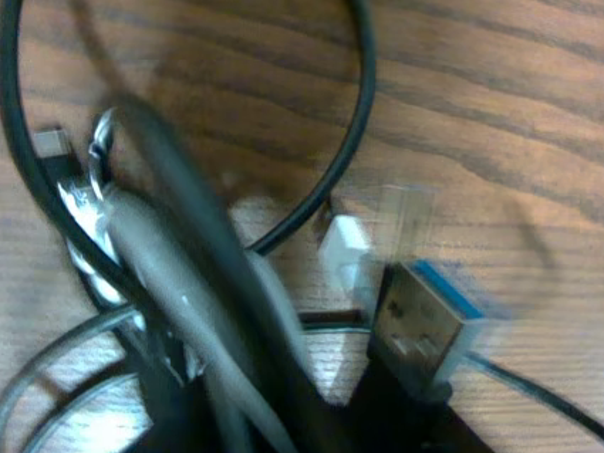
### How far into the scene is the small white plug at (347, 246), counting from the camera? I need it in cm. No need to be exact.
Around 15 centimeters.

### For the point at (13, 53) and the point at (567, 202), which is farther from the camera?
The point at (567, 202).

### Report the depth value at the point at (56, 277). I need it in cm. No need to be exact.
Around 14 centimeters.

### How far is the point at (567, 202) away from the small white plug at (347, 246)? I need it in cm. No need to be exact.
Around 8 centimeters.

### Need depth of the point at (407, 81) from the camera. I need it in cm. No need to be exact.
Around 14 centimeters.

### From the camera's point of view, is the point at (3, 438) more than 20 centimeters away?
Nope.

